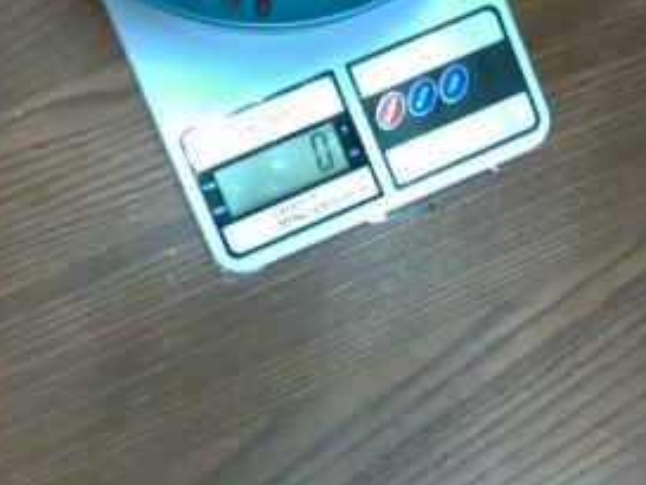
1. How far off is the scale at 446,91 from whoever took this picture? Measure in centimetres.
31.5
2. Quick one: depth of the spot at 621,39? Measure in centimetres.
33.9
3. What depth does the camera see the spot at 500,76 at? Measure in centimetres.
31.7
